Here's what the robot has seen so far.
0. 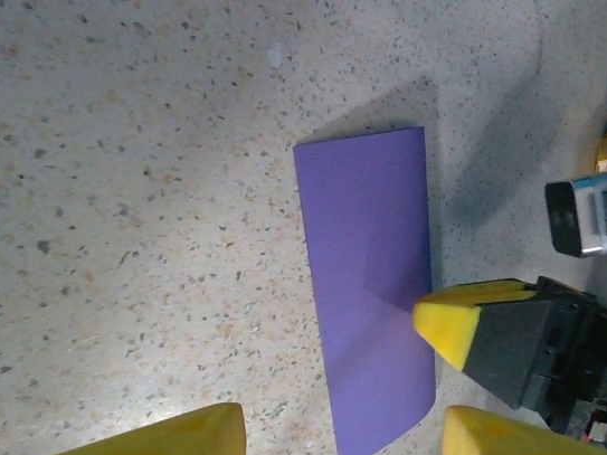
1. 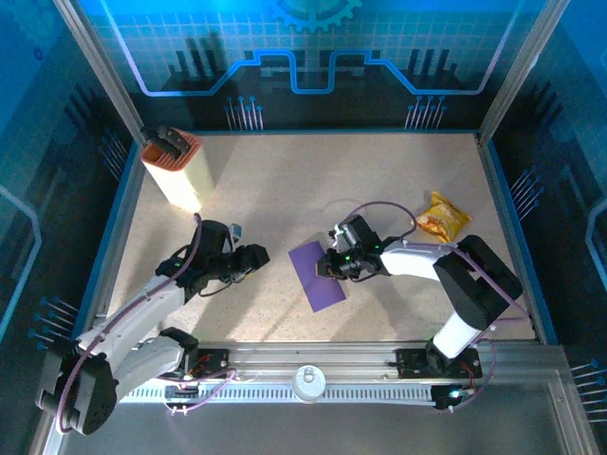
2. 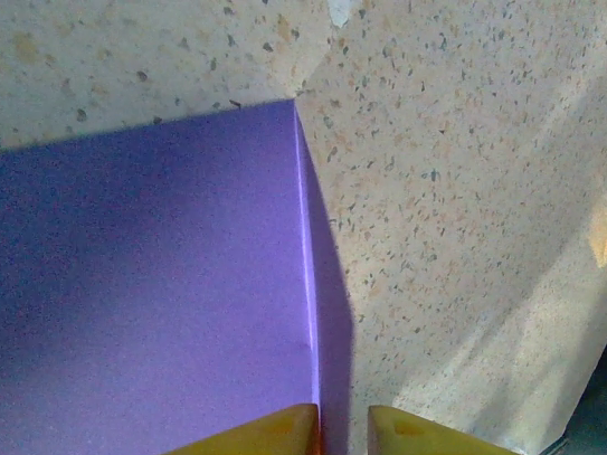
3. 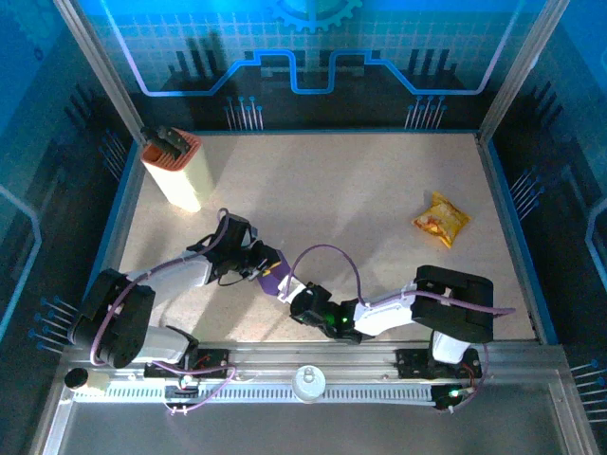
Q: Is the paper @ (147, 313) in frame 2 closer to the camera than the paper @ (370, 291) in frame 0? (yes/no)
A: yes
